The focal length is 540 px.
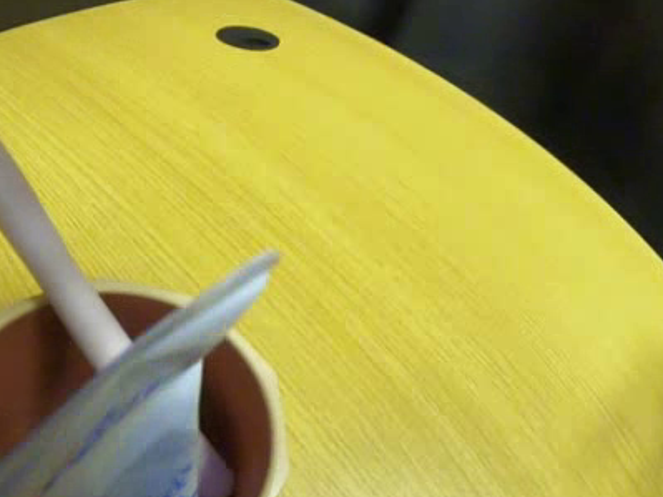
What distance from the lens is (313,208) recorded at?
31.1 centimetres

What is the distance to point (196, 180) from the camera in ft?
0.983

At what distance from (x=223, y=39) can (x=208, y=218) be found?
0.254 meters

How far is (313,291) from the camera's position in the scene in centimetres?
26.8

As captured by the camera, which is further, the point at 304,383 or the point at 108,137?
the point at 108,137

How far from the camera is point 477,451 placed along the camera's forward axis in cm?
23.9

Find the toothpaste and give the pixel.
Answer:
(95,466)

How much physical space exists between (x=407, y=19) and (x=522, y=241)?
1.564 feet

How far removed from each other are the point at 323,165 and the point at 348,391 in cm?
17.1

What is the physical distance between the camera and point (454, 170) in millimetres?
390

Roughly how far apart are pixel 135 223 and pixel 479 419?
0.686 feet

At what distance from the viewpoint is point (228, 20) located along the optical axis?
1.560 feet

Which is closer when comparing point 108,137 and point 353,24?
point 108,137

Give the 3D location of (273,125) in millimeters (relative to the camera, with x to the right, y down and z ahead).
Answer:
(-34, -96, 360)

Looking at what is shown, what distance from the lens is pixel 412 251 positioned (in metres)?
0.313

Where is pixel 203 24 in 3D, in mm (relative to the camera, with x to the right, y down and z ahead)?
(-95, -243, 457)

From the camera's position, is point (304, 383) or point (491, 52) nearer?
point (304, 383)

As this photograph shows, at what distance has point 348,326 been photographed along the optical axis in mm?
260
